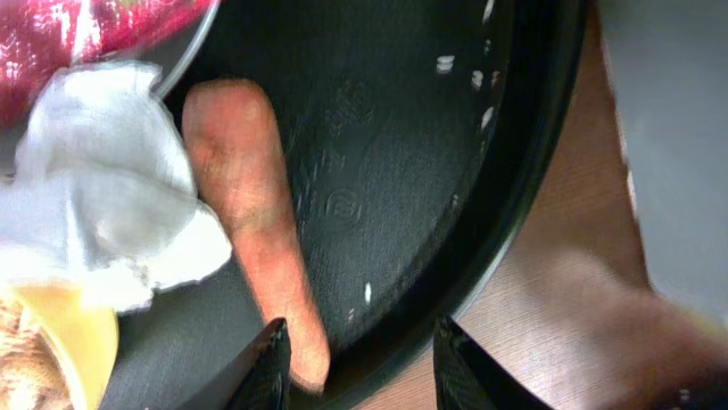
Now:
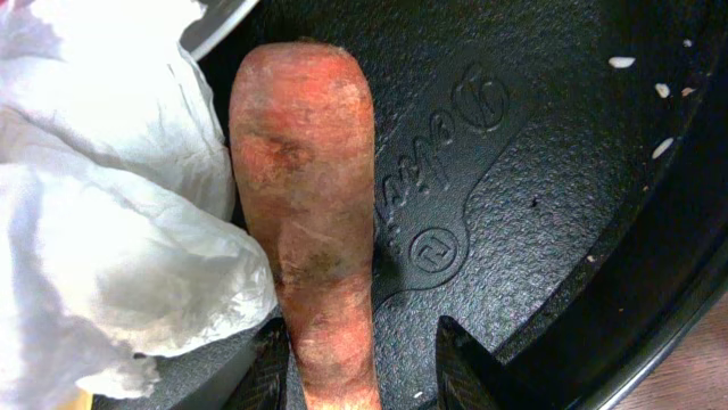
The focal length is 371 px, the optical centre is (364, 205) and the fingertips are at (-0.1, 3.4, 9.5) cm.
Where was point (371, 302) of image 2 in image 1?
[299, 240]
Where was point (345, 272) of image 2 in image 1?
[270, 218]
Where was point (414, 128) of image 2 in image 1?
[314, 120]
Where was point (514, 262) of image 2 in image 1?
[402, 205]
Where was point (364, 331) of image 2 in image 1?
[294, 258]
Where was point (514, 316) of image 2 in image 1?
[410, 244]
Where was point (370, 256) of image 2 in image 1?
[288, 208]
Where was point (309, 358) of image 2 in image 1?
[258, 280]
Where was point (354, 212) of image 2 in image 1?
[269, 178]
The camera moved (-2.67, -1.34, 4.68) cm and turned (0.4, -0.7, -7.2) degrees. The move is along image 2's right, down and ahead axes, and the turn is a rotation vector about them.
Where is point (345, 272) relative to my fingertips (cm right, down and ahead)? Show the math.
Same point in image 1: (270, 218)
Lens distortion: small
With the camera's turn undone = (270, 218) rotated by (-0.4, 0.7, 7.2) degrees = (274, 209)
Shift in x = 274 − 345 = -71 px
Pixels from centre = 274 − 364 = -90 px
Depth = (focal length × move right − pixels from centre × move ahead) ÷ shift = (371 × (-2.67) − (-90) × 4.68) ÷ (-71) = (-990.57 − (-421.2)) ÷ (-71) = -569.37 ÷ (-71) = 8.0 cm
Right of the camera = (x − centre x) × depth ÷ focal length = (345 − 364) × 8.0 ÷ 371 = -0.4 cm
Down from the camera = (y − centre y) × depth ÷ focal length = (272 − 205) × 8.0 ÷ 371 = 1.4 cm
From the fingertips = (right, down, depth) − fingertips = (-0.4, 1.4, 8.0) − (-0.1, 3.4, 9.5) = (-0.3, -2.0, -1.5) cm
If I closed now, would that point be between the fingertips? no
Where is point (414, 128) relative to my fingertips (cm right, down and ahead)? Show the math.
Same point in image 1: (314, 120)
Lens distortion: small
With the camera's turn undone = (314, 120) rotated by (-0.4, 0.7, 7.2) degrees = (330, 118)
Shift in x = 330 − 414 = -84 px
Pixels from centre = 330 − 364 = -34 px
Depth = (focal length × move right − pixels from centre × move ahead) ÷ shift = (371 × (-2.67) − (-34) × 4.68) ÷ (-84) = (-990.57 − (-159.12)) ÷ (-84) = -831.45 ÷ (-84) = 9.9 cm
Right of the camera = (x − centre x) × depth ÷ focal length = (414 − 364) × 9.9 ÷ 371 = 1.3 cm
Down from the camera = (y − centre y) × depth ÷ focal length = (128 − 205) × 9.9 ÷ 371 = -2.1 cm
From the fingertips = (right, down, depth) − fingertips = (1.3, -2.1, 9.9) − (-0.1, 3.4, 9.5) = (1.4, -5.5, 0.4) cm
If I closed now, would that point be between the fingertips? no
